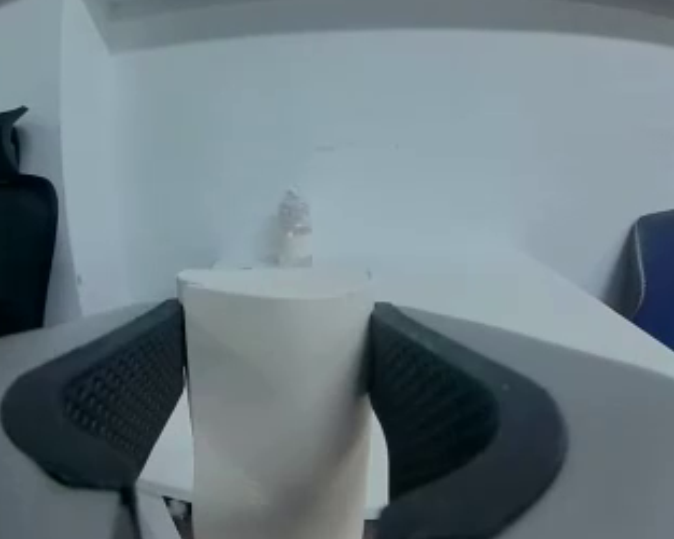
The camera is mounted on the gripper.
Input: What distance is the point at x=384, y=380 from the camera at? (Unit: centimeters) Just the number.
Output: 10.1
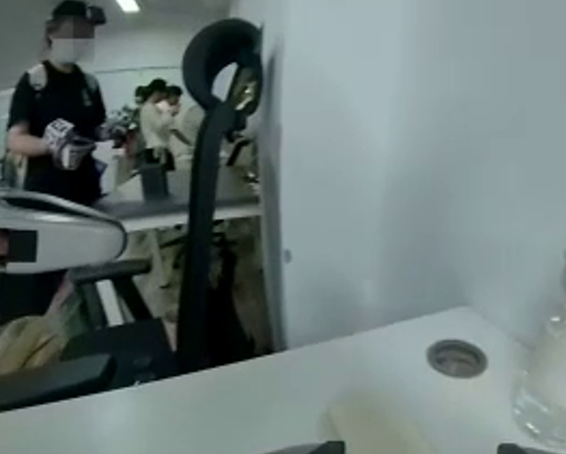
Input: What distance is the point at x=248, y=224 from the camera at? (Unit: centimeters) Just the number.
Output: 326.9
